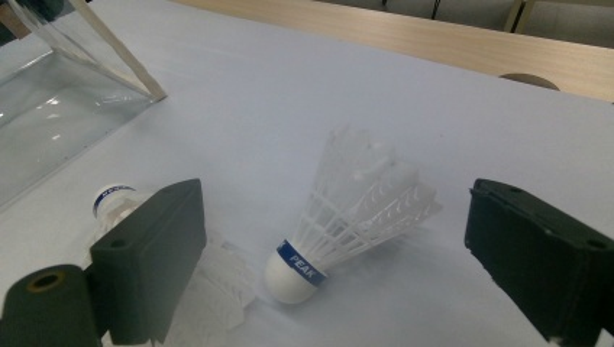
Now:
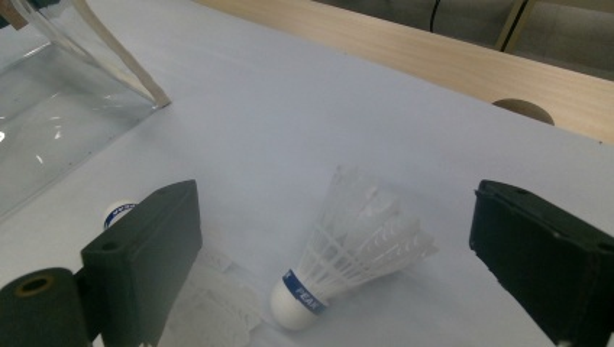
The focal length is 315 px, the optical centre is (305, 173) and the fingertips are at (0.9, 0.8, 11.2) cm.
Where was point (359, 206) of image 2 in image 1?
[352, 160]
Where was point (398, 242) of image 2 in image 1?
[397, 196]
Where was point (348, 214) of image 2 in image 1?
[341, 171]
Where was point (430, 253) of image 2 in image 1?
[433, 211]
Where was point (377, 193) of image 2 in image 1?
[371, 145]
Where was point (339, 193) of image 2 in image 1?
[332, 152]
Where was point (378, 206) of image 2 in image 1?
[373, 159]
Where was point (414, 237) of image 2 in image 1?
[414, 190]
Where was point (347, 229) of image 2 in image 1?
[341, 187]
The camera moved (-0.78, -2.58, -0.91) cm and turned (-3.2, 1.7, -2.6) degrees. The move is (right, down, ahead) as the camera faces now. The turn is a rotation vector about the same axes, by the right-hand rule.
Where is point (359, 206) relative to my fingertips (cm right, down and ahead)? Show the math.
Match in image 1: (352, 160)
Lens distortion: small
Without the rotation = (352, 160) rotated by (3.2, -1.7, 2.6) degrees = (344, 144)
Parallax in y = 144 - 206 = -62 px
Pixels from centre = 144 - 173 = -29 px
Depth = (focal length * move down - pixels from centre * move ahead) / parallax = (315 * (-2.58) - (-29) * (-0.91)) / (-62) = (-812.7 - 26.39) / (-62) = -839.09 / (-62) = 13.5 cm
Right of the camera = (x - centre x) * depth / focal length = (359 - 305) * 13.5 / 315 = 2.3 cm
Down from the camera = (y - centre y) * depth / focal length = (206 - 173) * 13.5 / 315 = 1.4 cm
From the fingertips = (right, down, depth) - fingertips = (2.3, 1.4, 13.5) - (0.9, 0.8, 11.2) = (1.4, 0.6, 2.3) cm
Would the fingertips close on that exact spot? no
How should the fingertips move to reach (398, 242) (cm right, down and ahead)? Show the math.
Match in image 1: (397, 196)
Lens distortion: small
Without the rotation = (397, 196) rotated by (3.2, -1.7, 2.6) degrees = (386, 182)
Parallax in y = 182 - 242 = -60 px
Pixels from centre = 182 - 173 = 9 px
Depth = (focal length * move down - pixels from centre * move ahead) / parallax = (315 * (-2.58) - 9 * (-0.91)) / (-60) = (-812.7 - (-8.19)) / (-60) = -804.51 / (-60) = 13.4 cm
Right of the camera = (x - centre x) * depth / focal length = (398 - 305) * 13.4 / 315 = 4.0 cm
Down from the camera = (y - centre y) * depth / focal length = (242 - 173) * 13.4 / 315 = 2.9 cm
From the fingertips = (right, down, depth) - fingertips = (4.0, 2.9, 13.4) - (0.9, 0.8, 11.2) = (3.1, 2.1, 2.2) cm
Would the fingertips close on that exact spot? no
